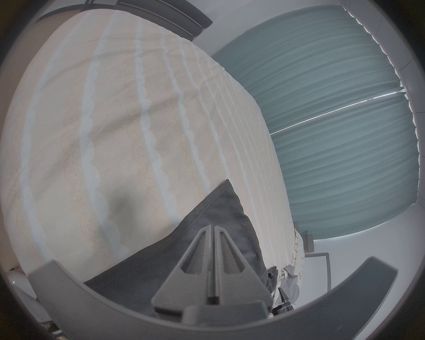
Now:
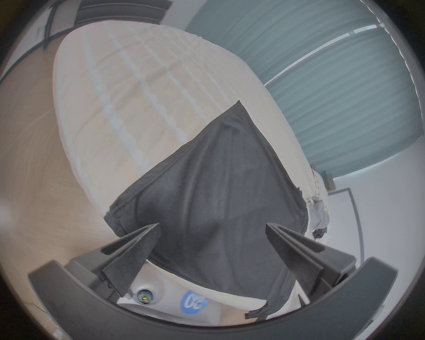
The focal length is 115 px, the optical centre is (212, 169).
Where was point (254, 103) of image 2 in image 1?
[256, 166]
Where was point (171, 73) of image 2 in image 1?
[147, 119]
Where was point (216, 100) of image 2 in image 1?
[206, 174]
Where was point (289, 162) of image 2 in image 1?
[273, 238]
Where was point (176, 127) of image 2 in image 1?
[116, 243]
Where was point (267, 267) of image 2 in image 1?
out of view
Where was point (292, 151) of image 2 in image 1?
[280, 220]
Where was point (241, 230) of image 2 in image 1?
out of view
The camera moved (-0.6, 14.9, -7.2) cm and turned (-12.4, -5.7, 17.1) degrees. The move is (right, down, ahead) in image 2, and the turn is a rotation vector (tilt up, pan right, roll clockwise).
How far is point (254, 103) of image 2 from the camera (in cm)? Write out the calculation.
Match in image 1: (256, 166)
Lens distortion: too large to triangulate
Depth ≈ 47.5 cm
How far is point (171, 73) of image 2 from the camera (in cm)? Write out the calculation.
Match in image 1: (147, 119)
Lens distortion: too large to triangulate
Depth ≈ 20.9 cm
